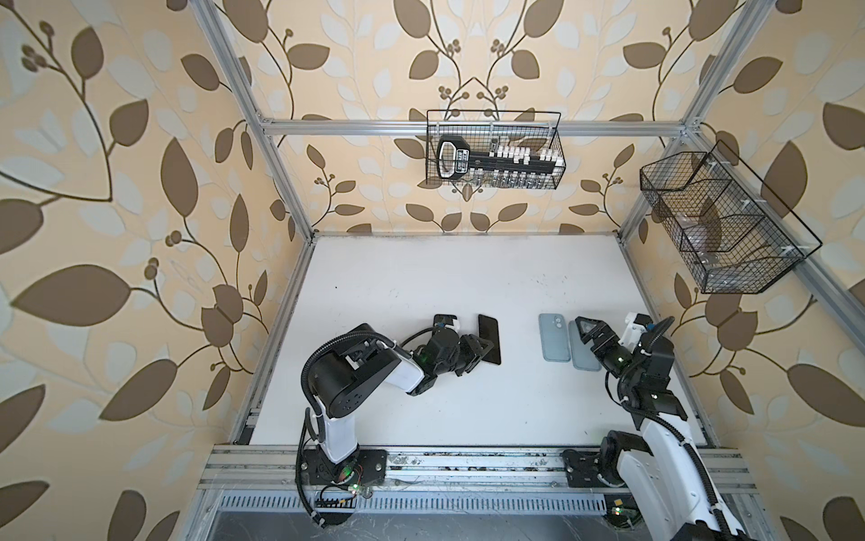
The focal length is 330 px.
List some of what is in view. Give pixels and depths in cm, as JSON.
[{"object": "black tool with white bits", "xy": [503, 164], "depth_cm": 84.0}]
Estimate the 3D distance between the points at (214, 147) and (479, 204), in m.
0.768
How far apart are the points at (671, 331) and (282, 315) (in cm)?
121.9
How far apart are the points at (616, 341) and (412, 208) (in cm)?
76.5
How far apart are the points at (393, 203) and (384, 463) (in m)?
0.785
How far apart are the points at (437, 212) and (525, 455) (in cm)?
78.7
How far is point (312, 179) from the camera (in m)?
1.088
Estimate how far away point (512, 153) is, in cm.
83.2
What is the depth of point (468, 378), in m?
0.867
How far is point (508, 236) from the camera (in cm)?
122.7
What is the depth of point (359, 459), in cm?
75.4
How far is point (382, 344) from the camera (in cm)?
56.2
